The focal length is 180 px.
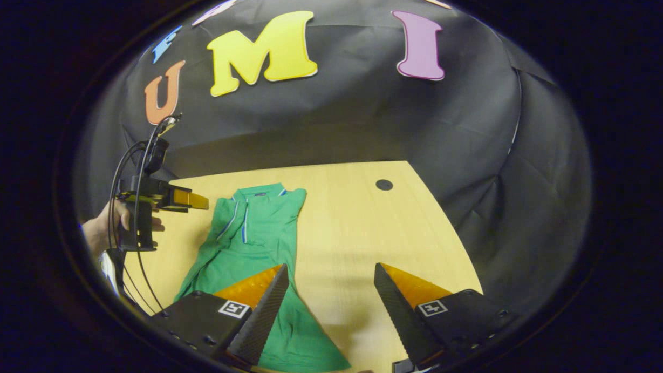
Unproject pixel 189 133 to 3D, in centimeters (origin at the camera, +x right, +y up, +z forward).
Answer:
(-51.5, 22.5, 44.4)

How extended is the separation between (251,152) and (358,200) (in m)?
0.401

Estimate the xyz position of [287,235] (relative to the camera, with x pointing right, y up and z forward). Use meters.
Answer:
(-0.097, -0.122, 0.363)

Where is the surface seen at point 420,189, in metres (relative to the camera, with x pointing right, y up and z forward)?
(0.276, -0.009, 0.488)

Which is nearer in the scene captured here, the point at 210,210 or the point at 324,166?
the point at 210,210

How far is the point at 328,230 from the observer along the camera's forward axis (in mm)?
383

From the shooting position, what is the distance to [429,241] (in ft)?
1.092

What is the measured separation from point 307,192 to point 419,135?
42.8 centimetres

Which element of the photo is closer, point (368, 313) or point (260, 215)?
point (368, 313)

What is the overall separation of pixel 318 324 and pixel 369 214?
30.9 centimetres

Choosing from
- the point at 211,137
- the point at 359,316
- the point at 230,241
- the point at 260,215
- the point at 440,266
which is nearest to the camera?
the point at 359,316

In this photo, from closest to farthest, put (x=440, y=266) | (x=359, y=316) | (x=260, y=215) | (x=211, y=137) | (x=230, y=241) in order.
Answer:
1. (x=359, y=316)
2. (x=440, y=266)
3. (x=230, y=241)
4. (x=260, y=215)
5. (x=211, y=137)

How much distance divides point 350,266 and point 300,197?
0.810 ft

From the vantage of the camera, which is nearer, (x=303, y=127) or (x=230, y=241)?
(x=230, y=241)

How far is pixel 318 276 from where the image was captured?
0.287 m

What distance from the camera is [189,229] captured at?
368mm

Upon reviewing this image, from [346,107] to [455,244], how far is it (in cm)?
49.0

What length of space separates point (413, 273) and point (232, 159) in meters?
0.675

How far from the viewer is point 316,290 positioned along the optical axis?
0.261m

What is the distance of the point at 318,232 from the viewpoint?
14.93 inches

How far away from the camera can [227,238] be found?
13.41 inches

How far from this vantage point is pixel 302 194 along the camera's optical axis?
1.566ft

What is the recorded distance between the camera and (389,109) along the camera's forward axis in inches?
17.32
